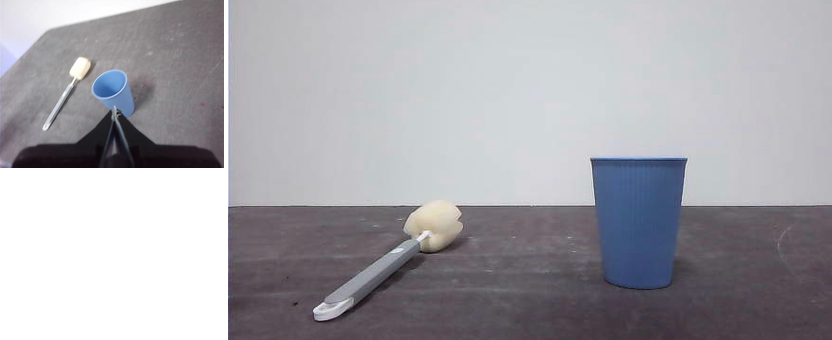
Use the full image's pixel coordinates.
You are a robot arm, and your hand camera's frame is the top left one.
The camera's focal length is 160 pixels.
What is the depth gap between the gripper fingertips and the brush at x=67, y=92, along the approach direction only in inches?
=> 14.3 inches
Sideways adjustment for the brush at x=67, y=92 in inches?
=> 6.2 inches to the left
